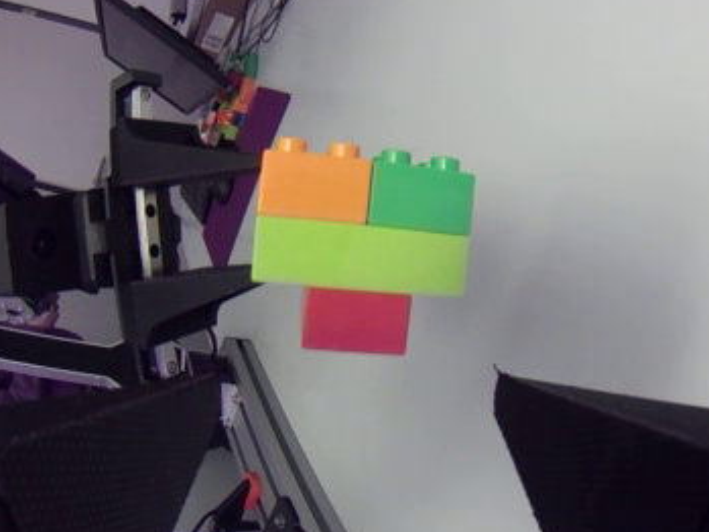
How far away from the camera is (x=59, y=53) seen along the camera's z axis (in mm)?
1902

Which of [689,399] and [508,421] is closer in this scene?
[508,421]

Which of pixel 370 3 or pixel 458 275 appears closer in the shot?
pixel 458 275

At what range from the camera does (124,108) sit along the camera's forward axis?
20.3 cm

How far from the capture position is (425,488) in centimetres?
30.2

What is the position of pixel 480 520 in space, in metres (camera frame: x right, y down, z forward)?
(0.079, 0.162, 0.255)

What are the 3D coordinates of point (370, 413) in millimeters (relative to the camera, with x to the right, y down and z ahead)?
(13, 123, 373)

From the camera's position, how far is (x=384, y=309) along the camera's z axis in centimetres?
13.5

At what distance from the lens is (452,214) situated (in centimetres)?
13.6

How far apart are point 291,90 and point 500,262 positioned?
0.556 meters

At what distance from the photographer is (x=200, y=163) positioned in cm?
17.2

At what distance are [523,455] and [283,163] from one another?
99 millimetres

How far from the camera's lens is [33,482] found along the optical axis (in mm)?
43

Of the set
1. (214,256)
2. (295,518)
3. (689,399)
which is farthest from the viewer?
(214,256)

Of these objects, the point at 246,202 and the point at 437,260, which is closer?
the point at 437,260

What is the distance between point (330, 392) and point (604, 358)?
27.6 centimetres

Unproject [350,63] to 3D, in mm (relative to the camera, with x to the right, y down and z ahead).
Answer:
(-6, -260, 556)

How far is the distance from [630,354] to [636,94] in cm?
15.1

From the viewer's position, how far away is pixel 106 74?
2.038 meters

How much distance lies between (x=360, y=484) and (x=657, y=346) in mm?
267

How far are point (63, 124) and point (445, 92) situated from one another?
231.1 centimetres

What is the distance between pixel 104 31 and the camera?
37.73 inches

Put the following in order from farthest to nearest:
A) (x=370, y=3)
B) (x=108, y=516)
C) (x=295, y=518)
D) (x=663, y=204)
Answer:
(x=370, y=3), (x=295, y=518), (x=663, y=204), (x=108, y=516)
